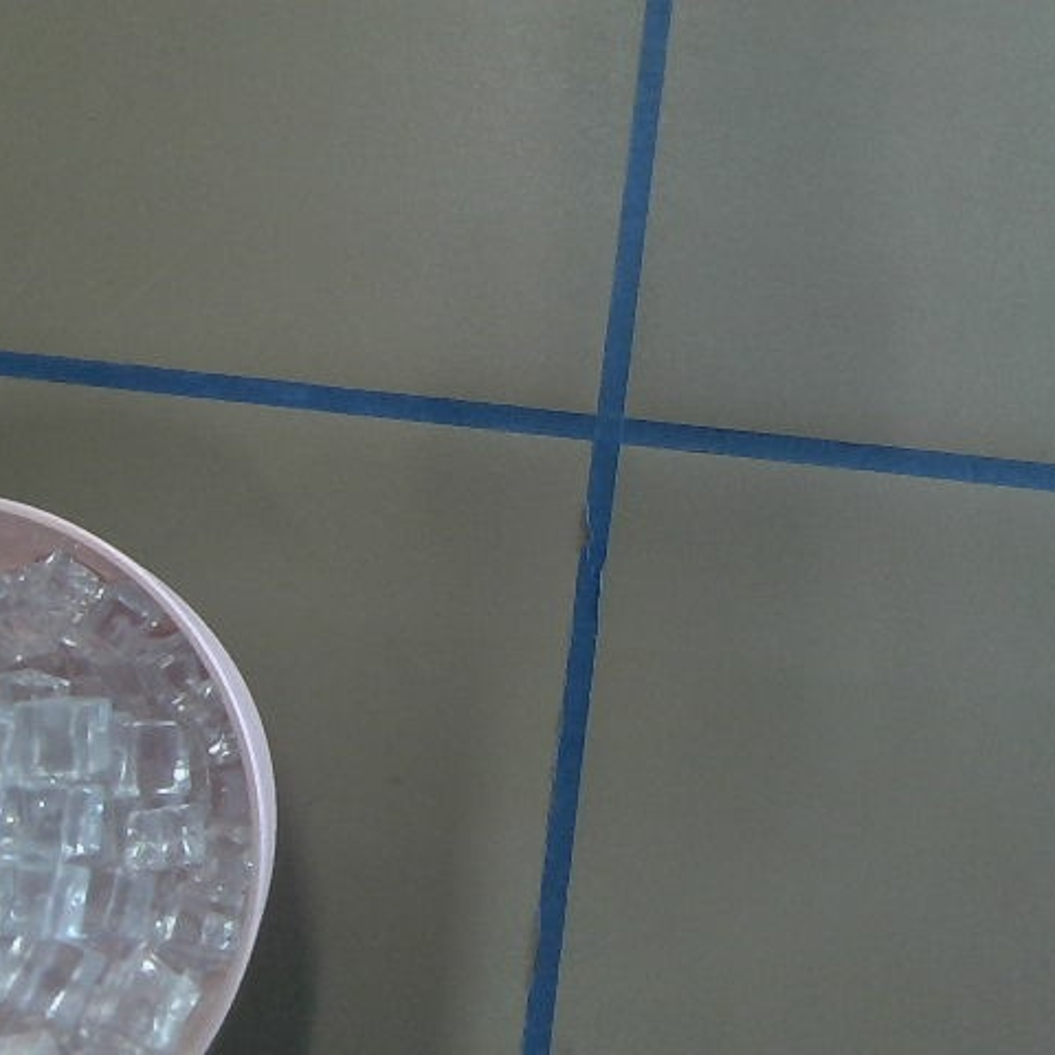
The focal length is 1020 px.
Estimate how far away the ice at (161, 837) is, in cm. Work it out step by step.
Actual size ≈ 2.5 cm
Edge pixels: (126, 837), (205, 837)
Size in pixels = 205 - 126 = 79 px
Depth = focal length × actual size / size in pixels = 1020 × 2.5 / 79 = 32.3 cm
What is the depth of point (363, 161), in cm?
39.9
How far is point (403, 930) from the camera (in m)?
0.372
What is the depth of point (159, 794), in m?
0.329
